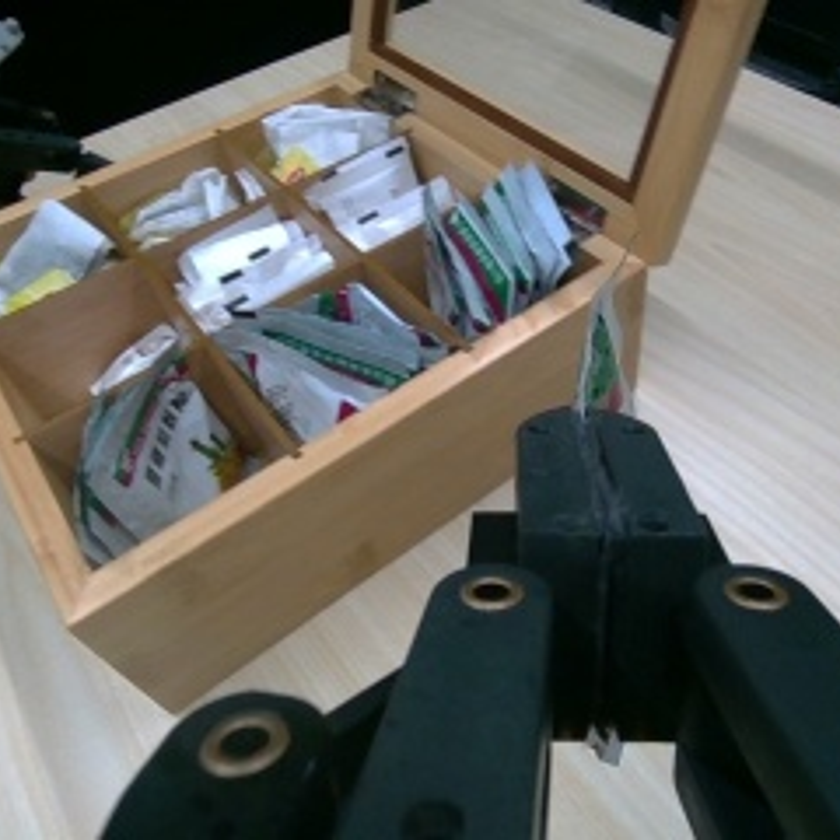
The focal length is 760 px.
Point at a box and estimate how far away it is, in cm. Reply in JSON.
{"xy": [176, 610], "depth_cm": 23.7}
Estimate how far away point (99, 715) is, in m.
0.269
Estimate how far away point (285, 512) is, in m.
0.242
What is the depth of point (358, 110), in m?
0.391
